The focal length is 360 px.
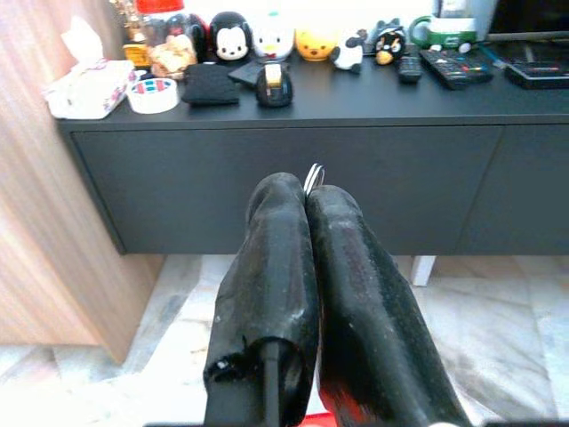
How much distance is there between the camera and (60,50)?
0.663 m

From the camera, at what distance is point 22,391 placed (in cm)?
83.0

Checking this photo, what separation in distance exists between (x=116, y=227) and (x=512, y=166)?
2.686 ft

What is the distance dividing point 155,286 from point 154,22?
68.8 cm

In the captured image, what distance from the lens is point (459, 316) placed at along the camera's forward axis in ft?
3.037

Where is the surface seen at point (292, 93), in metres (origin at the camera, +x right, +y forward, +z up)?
(0.018, 0.658, 0.205)

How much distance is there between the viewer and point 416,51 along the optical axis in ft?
2.710

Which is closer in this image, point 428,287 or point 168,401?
point 168,401

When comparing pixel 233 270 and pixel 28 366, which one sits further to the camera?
pixel 28 366

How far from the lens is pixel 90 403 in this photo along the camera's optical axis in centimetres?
80.2

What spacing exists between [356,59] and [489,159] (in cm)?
34.1

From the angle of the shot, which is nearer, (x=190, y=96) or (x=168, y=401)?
(x=190, y=96)

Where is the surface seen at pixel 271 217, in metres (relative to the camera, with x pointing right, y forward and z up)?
(-0.002, 0.069, -0.002)

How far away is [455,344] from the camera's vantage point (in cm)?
86.9

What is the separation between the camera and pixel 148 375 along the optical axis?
0.844 meters

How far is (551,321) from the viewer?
90.4 cm

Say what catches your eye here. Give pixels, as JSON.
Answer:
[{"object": "black cabinet", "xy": [267, 149]}, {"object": "small silver ring", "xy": [313, 175]}]

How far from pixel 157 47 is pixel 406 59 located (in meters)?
0.534
